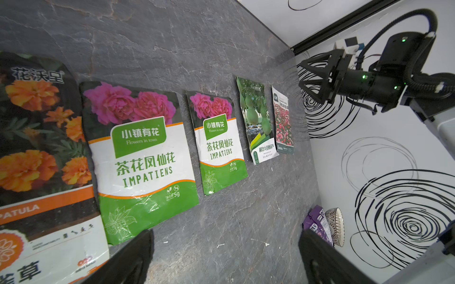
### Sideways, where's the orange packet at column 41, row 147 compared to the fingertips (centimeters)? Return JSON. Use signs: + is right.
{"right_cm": -14.5}

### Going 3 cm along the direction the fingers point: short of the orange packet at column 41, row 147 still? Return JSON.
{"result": true}

